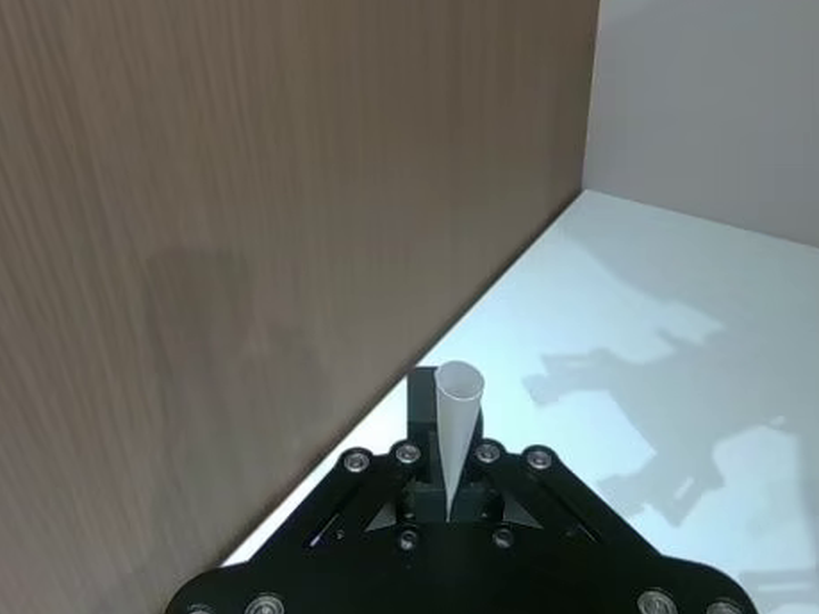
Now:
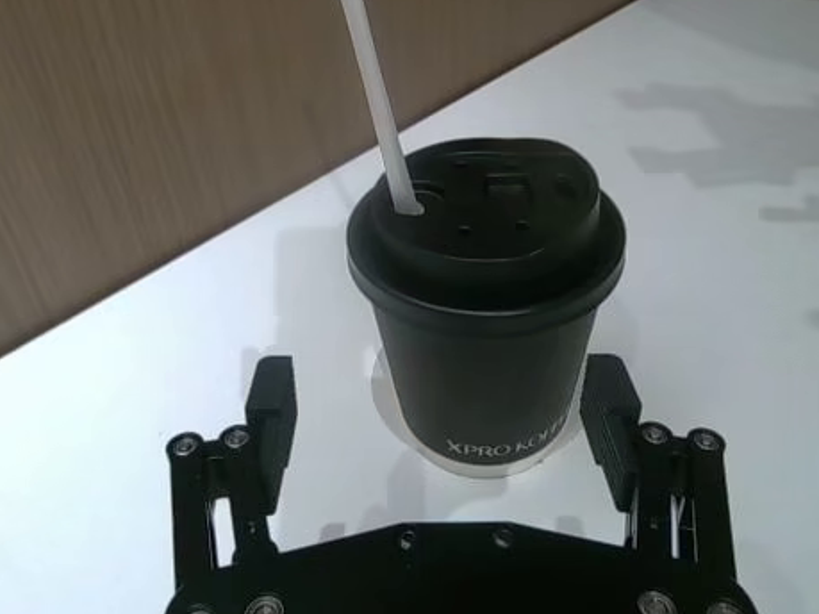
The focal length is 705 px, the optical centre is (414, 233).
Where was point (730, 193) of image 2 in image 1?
[660, 479]
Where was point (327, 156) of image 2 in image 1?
[302, 459]
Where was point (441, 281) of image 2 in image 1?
out of view
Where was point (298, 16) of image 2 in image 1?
[282, 365]
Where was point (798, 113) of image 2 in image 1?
[704, 368]
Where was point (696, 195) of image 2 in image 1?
[632, 484]
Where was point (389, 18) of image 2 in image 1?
[355, 331]
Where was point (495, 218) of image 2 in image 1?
out of view
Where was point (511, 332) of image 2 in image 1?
out of view
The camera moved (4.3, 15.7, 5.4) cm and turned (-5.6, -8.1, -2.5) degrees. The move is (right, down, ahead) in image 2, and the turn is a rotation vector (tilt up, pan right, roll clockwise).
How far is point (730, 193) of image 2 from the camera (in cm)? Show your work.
In image 1: (660, 479)
Lens distortion: small
Corrected for the turn = (660, 479) rotated by (5.6, 8.1, 2.5) degrees = (759, 429)
Disparity in y = 429 − 193 = 236 px
Pixels from centre = 429 − 233 = 196 px
Depth = (focal length × move down − pixels from centre × move ahead) / disparity = (705 × 15.7 − 196 × 5.4) / 236 = (11068.5 − 1058.4) / 236 = 10010.1 / 236 = 42.4 cm
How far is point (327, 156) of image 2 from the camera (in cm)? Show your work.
In image 1: (302, 459)
Lens distortion: small
Corrected for the turn = (302, 459) rotated by (5.6, 8.1, 2.5) degrees = (396, 380)
Disparity in y = 380 − 156 = 224 px
Pixels from centre = 380 − 233 = 147 px
Depth = (focal length × move down − pixels from centre × move ahead) / disparity = (705 × 15.7 − 147 × 5.4) / 224 = (11068.5 − 793.8) / 224 = 10274.7 / 224 = 45.9 cm
